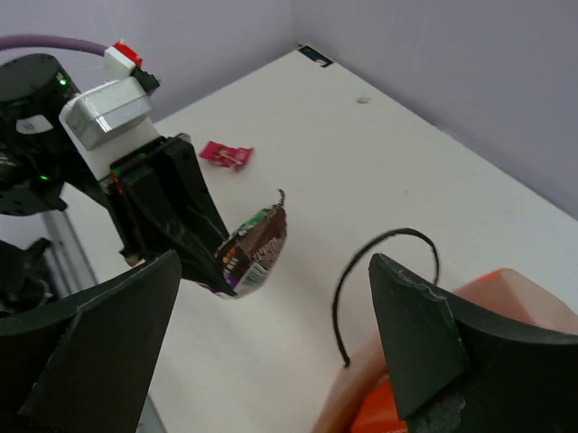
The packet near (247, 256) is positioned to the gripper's left.
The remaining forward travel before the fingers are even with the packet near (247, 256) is 5.6 cm.
